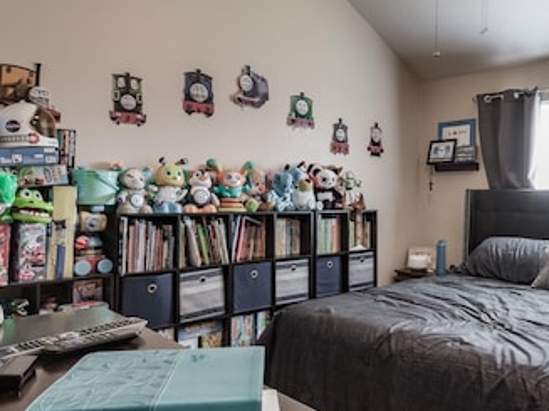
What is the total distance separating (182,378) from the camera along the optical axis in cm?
79

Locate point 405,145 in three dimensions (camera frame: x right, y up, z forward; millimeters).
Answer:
(1174, 542, 4034)

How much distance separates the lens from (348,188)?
3.50 metres

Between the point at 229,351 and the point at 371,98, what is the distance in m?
3.18

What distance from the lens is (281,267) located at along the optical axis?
3.10m

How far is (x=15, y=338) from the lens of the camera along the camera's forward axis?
1332mm

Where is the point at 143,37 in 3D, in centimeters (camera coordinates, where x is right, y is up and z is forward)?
(-68, 92, 272)

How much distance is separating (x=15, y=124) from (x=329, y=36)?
6.91ft

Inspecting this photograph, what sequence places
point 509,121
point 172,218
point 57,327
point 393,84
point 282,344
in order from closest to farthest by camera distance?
point 57,327
point 282,344
point 172,218
point 509,121
point 393,84

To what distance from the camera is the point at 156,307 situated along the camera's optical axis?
8.70ft

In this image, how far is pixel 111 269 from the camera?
254cm

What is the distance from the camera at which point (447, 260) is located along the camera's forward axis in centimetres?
386

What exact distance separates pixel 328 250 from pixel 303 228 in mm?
258

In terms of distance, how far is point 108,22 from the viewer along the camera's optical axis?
8.60 ft

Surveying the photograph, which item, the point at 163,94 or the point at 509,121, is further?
the point at 509,121

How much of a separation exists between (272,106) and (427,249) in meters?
1.85

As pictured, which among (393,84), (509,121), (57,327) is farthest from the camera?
(393,84)

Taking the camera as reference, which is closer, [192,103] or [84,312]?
[84,312]

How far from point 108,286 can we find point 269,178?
1130 millimetres

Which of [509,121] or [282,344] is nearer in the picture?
[282,344]

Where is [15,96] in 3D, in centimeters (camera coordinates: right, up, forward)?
(-112, 50, 238)

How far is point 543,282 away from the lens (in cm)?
259

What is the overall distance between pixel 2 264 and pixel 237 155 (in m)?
1.32
